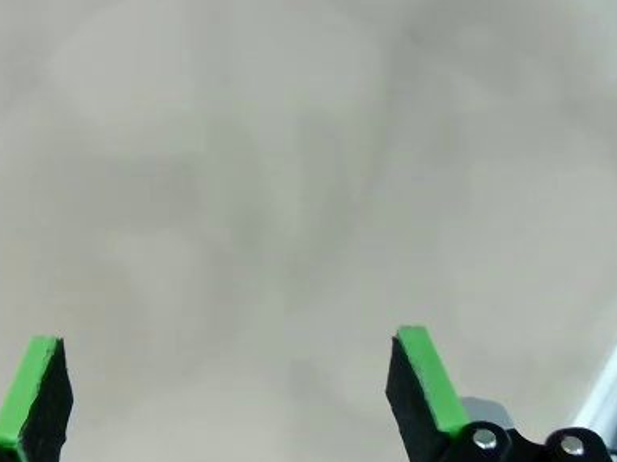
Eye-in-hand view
Looking at this photo, what's the depth of the surface at (26, 78)? Reply in plain English.
It's roughly 261 mm from the lens.
Which is further off, the surface at (574, 2) or the surface at (110, 311)? Reply in plain English.
The surface at (574, 2), by depth.
Which has more distance from the camera: the surface at (507, 351) or the surface at (69, 281)? Reply in plain English.
The surface at (507, 351), it's more distant.
How far does the surface at (450, 305) lie from the point of view of this shot? Reply in plain English.
326 mm, roughly.
Given 160 mm, is the surface at (32, 207) nearer the camera than that? Reply YES or NO.
NO
So how far is the surface at (32, 207) from the surface at (69, 281)? Reply in plain English.
approx 42 mm
